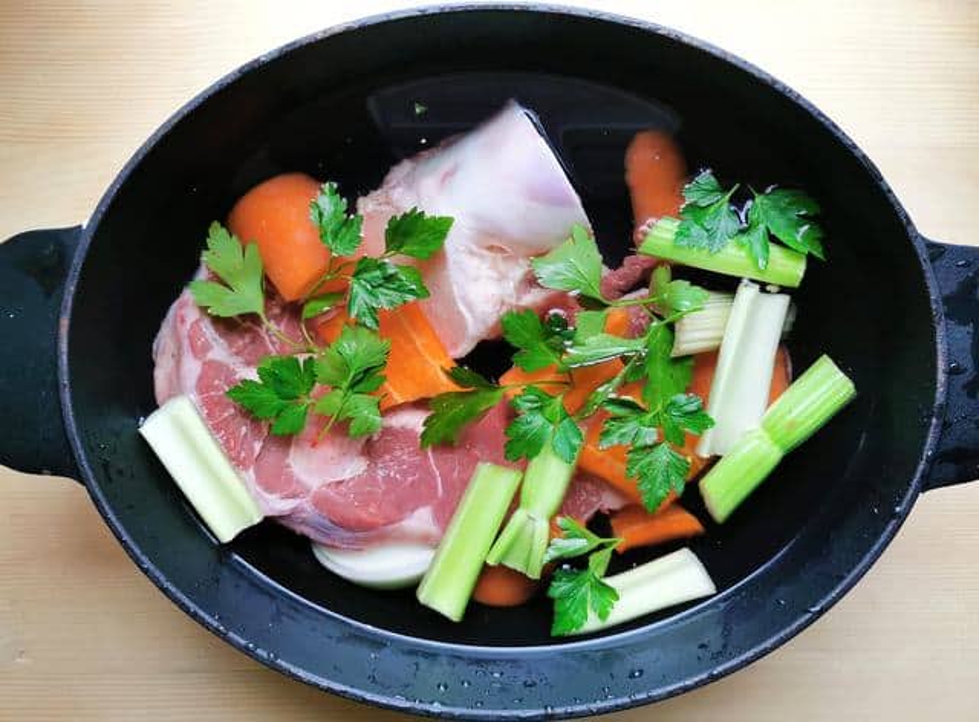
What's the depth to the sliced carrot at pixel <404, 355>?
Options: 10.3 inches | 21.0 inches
21.0 inches
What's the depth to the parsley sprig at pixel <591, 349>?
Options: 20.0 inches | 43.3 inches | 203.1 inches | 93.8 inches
20.0 inches
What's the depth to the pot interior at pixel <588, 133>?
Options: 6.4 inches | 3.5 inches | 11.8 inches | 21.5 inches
21.5 inches
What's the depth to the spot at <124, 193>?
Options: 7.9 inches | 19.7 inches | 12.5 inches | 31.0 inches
19.7 inches
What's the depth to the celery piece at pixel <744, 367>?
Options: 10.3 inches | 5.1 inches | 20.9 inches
20.9 inches
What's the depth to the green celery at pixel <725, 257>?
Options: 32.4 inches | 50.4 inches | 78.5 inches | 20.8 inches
20.8 inches
